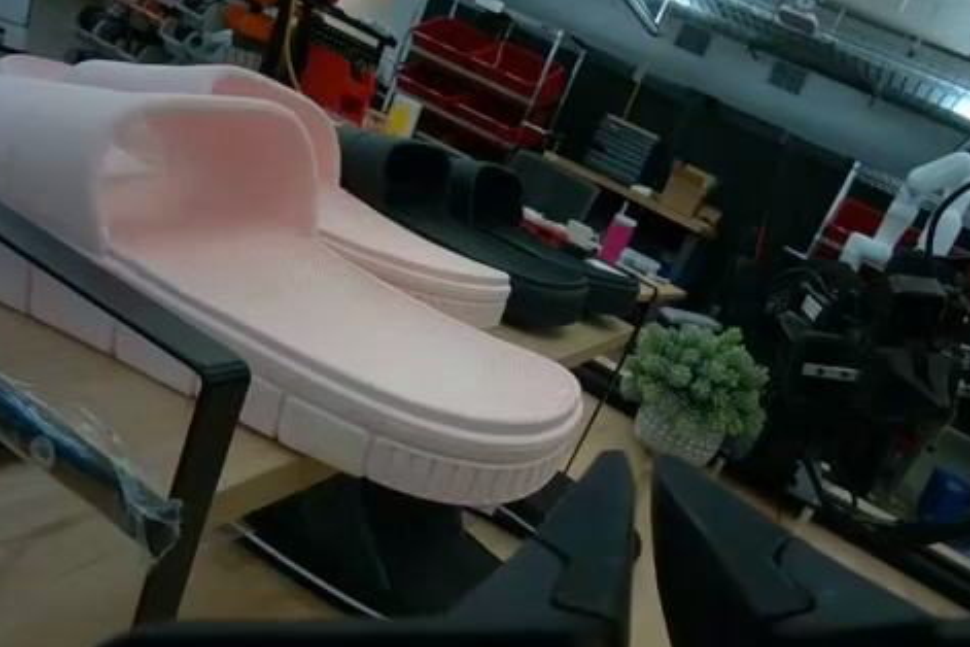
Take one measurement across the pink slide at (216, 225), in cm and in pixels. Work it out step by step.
Real span ≈ 18.7 cm
Edges: (34, 78), (539, 485)
Span in the image = √((539 − 34)² + (485 − 78)²) = 649 px
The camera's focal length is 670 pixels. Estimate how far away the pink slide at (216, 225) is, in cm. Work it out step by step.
Depth = focal length × real span ÷ span in the image = 670 × 18.7 ÷ 649 = 19.3 cm
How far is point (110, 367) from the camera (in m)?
0.172
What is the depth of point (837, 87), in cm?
430.5
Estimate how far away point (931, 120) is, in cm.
422.2
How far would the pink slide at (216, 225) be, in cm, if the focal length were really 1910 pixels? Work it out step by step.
Depth = focal length × real span ÷ span in the image = 1910 × 18.7 ÷ 649 = 55.0 cm
